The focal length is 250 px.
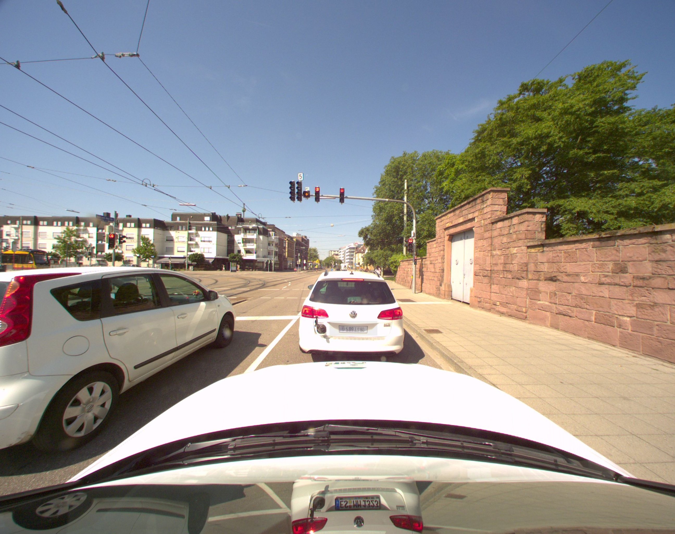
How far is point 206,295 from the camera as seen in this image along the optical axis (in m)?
4.35

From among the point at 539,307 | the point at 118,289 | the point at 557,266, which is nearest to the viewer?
the point at 118,289

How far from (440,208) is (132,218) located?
7123 centimetres

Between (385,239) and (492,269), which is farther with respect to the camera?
(385,239)

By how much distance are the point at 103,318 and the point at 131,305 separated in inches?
29.6

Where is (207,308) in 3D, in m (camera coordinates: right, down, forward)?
(-2.22, 0.69, 4.15)

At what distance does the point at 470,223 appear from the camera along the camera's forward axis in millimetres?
9346

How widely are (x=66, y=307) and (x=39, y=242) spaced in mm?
93588

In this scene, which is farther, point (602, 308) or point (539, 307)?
point (539, 307)

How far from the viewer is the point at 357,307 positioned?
369 cm

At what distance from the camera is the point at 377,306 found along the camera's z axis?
3755 mm

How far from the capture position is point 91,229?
203 ft

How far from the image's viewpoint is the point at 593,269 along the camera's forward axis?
470cm

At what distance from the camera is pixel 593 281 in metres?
4.72

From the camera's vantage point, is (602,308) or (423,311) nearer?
(602,308)

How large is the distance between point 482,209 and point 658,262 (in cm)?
498

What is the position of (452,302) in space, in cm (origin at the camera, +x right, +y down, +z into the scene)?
(455, 149, 1038)

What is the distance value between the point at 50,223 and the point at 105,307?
91763 mm

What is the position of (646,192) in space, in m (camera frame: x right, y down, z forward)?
(13.62, -3.21, 11.30)

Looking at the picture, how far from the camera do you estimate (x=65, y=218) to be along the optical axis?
2410 inches

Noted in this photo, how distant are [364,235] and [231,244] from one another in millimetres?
55140

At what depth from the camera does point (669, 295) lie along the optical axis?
11.9ft

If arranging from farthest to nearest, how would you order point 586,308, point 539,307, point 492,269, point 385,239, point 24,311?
point 385,239 > point 492,269 > point 539,307 > point 586,308 > point 24,311
